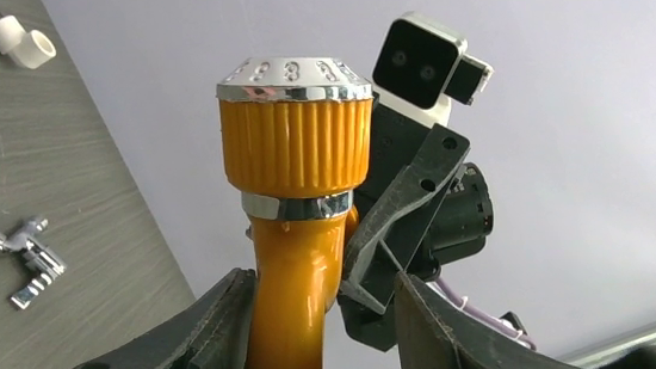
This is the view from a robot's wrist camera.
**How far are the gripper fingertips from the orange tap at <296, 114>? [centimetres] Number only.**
6.3

